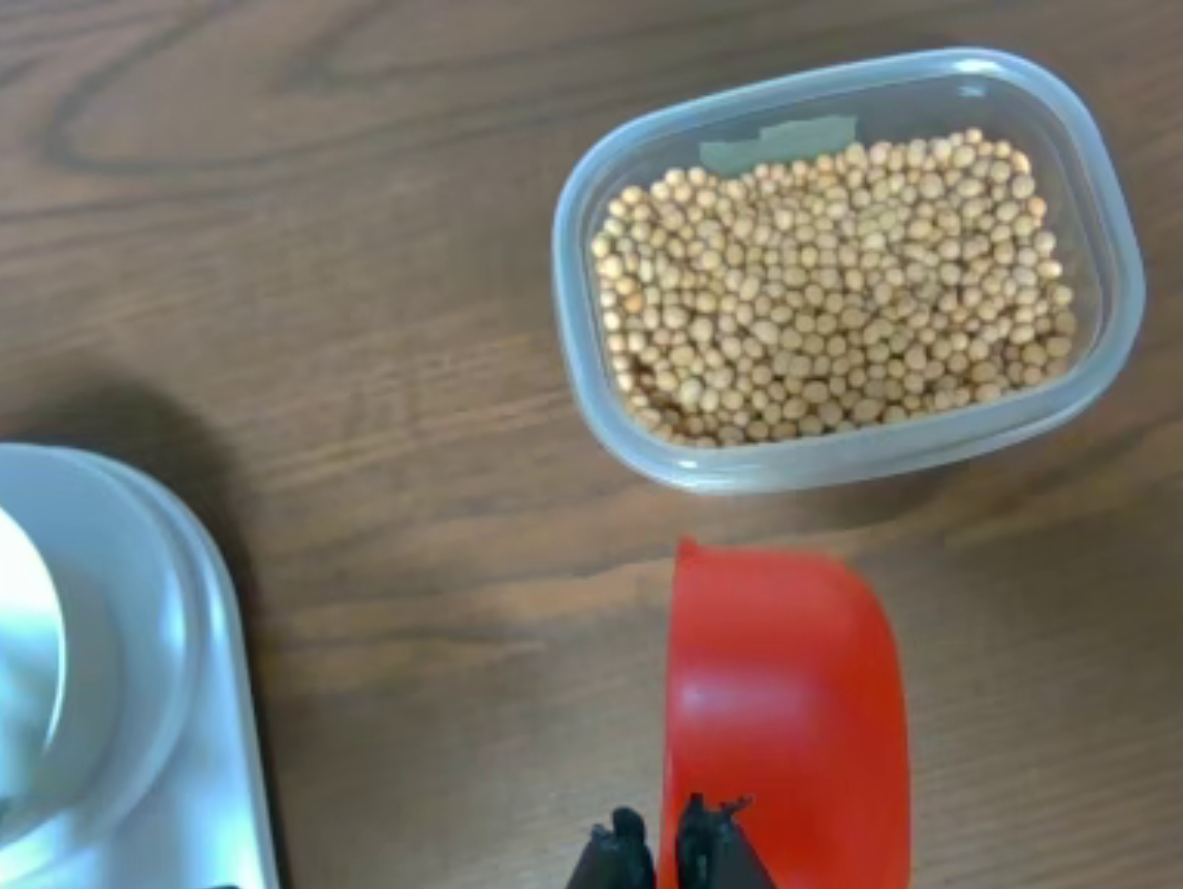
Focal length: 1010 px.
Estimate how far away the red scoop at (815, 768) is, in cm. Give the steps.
True span: about 2.6 cm
Edges: (667, 763), (905, 771)
Span in the image = sqrt((905 - 667)^2 + (771 - 763)^2) = 238 px
Distance from the camera = focal length * true span / span in the image = 1010 * 2.6 / 238 = 11.0 cm
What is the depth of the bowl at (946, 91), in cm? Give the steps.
True span: about 16.1 cm
Edges: (562, 330), (1130, 216)
Span in the image = sqrt((1130 - 562)^2 + (330 - 216)^2) = 579 px
Distance from the camera = focal length * true span / span in the image = 1010 * 16.1 / 579 = 28.1 cm
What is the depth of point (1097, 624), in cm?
32.6
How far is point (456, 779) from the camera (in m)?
0.33
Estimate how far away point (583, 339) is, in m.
0.28
